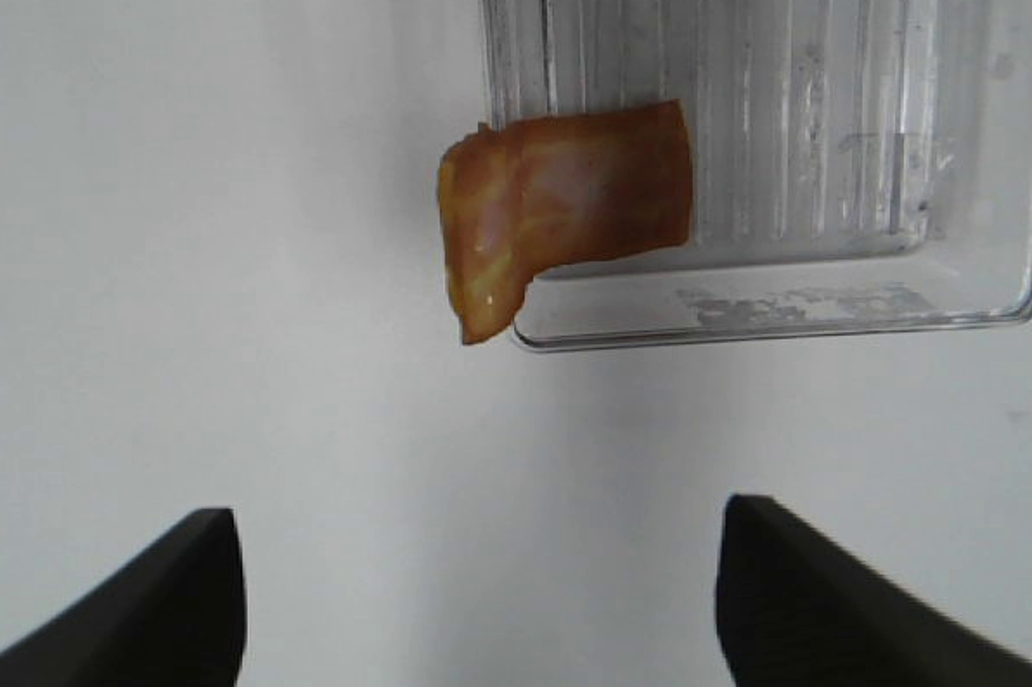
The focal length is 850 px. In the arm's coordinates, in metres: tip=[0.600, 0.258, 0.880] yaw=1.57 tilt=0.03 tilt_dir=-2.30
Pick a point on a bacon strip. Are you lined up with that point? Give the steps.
Bacon strip: pixel (541, 194)
Where the gripper would land: (478, 275)
Error right in the picture ~ 0.017 m
Error up in the picture ~ 0.028 m
Picture right, in the arm's axes = (cos(yaw), sin(yaw)) = (cos(1.57), sin(1.57)) = (0.001, 1.000)
Picture up, in the arm's axes = (-sin(yaw), cos(yaw)) = (-1.000, 0.001)
Move = error right * picture right + error up * picture up = 0.017 * (0.001, 1.000) + 0.028 * (-1.000, 0.001) = (-0.028, 0.017) m
Target = tip + move = (0.600, 0.258) + (-0.028, 0.017) = (0.572, 0.275) m
Distance to move = sqrt((-0.028)**2 + 0.017**2) = 0.033 m
Lined up (within 0.02 m)? 0.033 >= 0.02, so no
